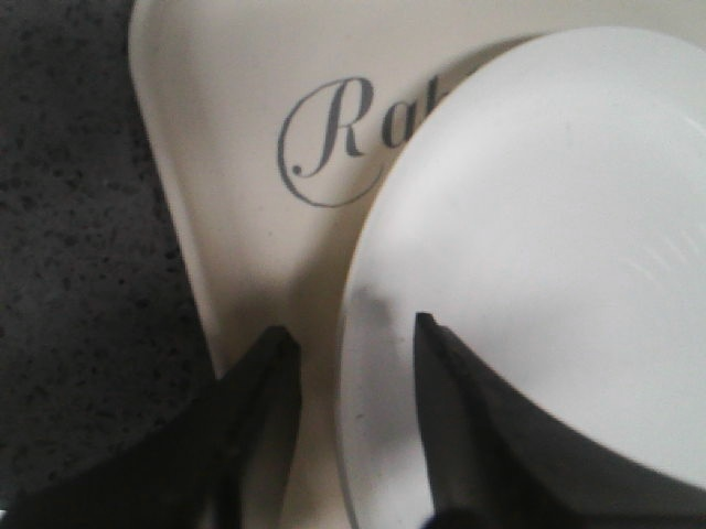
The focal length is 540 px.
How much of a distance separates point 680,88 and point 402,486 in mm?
144

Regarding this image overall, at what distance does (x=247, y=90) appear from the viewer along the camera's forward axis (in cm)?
13.6

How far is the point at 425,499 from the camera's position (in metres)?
0.143

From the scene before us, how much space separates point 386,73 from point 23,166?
0.297 ft

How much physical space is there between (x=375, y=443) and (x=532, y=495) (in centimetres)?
7.9

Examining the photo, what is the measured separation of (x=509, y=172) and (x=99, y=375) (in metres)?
0.120

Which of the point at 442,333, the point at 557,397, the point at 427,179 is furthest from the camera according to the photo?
the point at 557,397

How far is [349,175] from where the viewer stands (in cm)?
14.2

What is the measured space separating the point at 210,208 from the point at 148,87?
31mm

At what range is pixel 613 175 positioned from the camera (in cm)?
17.5

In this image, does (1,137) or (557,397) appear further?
(557,397)

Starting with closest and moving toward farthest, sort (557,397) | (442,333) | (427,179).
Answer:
(442,333), (427,179), (557,397)

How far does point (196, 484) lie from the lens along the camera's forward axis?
0.063m

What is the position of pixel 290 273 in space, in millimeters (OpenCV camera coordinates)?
(-16, 9, 136)

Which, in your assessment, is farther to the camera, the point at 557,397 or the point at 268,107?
the point at 557,397

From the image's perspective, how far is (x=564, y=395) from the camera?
0.532 ft

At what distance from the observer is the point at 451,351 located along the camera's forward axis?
0.106m

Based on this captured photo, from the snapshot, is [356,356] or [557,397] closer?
[356,356]

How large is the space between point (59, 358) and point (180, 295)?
0.092 feet

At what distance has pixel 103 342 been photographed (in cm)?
12.2

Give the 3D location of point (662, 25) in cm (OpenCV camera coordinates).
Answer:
(10.6, -7.4, 18.8)

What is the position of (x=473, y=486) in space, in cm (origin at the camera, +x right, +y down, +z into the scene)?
(1.9, 3.8, 8.5)

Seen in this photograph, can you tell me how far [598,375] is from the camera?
167mm
